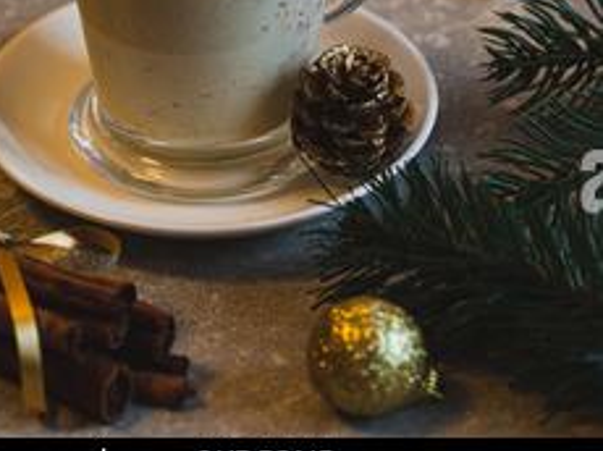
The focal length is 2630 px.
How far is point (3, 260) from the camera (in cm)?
73.7
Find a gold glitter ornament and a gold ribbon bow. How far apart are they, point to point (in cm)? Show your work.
Gold glitter ornament: pixel (370, 357), depth ≈ 70.2 cm
Gold ribbon bow: pixel (9, 271), depth ≈ 73.4 cm
Gap across the image ≈ 10.1 cm
Depth gap = 73.4 - 70.2 = 3.2 cm
Straight-line distance = √(gap across the image² + depth gap²) = √(10.1² + 3.2²) = 10.6 cm
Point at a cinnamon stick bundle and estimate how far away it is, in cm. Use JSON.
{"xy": [64, 308], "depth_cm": 73.2}
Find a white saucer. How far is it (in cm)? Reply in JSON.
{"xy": [87, 192], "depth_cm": 78.5}
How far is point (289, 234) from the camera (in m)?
0.785
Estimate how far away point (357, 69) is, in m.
0.788
